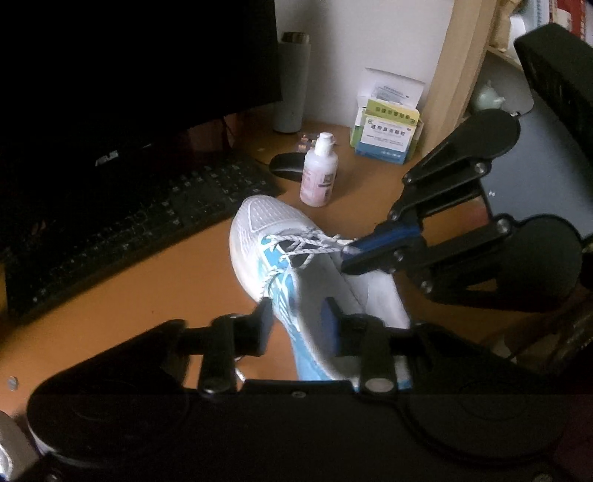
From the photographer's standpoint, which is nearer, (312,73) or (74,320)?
(74,320)

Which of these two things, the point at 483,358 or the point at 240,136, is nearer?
the point at 483,358

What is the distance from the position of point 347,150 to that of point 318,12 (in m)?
0.307

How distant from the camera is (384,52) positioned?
0.467 meters

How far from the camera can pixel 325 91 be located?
55.5 cm

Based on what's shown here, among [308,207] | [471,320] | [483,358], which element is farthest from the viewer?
[308,207]

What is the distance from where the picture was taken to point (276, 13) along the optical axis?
0.422 m

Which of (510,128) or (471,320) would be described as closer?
(510,128)

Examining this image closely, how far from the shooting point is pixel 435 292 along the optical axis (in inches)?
4.95

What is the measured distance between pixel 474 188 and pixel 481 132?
0.127 ft

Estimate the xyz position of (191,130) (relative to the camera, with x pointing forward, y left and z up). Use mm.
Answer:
(435, 188, 195)

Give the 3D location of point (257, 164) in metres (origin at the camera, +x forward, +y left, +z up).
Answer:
(0.419, 0.064, 0.121)

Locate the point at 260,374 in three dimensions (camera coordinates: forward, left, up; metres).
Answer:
(0.237, 0.035, -0.124)

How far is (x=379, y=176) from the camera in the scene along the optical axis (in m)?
0.474

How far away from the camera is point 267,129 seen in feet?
1.801

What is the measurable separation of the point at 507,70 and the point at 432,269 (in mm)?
610

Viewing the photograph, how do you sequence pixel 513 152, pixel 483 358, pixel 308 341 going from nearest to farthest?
pixel 483 358
pixel 513 152
pixel 308 341

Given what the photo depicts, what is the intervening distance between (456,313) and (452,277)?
227 millimetres

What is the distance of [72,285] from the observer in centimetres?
24.4

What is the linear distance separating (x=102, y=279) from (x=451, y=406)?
35.7 cm

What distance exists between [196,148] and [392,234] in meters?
0.420

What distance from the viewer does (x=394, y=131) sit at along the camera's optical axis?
1.504ft

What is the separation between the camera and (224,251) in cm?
32.9
